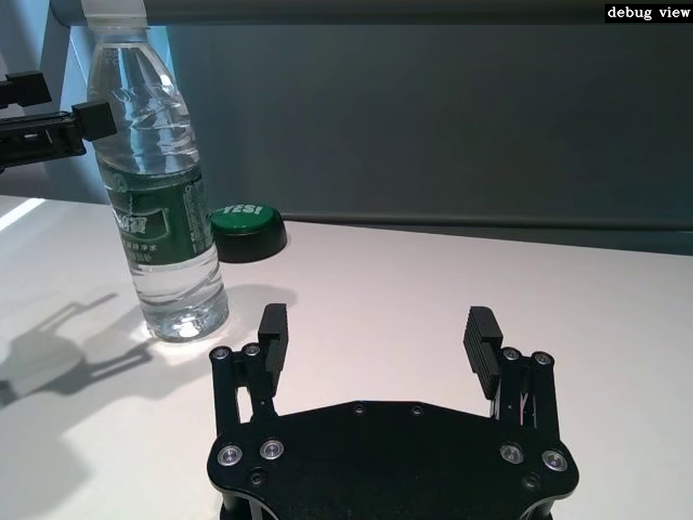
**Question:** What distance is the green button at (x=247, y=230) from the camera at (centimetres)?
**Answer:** 40.7 cm, roughly.

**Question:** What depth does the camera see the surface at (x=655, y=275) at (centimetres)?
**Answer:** The surface at (x=655, y=275) sits about 39.5 cm away.

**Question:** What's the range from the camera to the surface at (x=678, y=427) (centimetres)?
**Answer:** About 25.0 cm.

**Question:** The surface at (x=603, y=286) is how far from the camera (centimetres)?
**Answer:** Close to 37.9 cm.

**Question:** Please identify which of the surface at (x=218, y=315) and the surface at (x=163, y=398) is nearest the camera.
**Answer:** The surface at (x=163, y=398), I think.

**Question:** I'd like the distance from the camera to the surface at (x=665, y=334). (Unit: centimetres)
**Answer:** Close to 32.3 cm.

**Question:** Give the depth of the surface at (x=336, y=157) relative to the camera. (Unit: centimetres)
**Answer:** The depth is 94.3 cm.

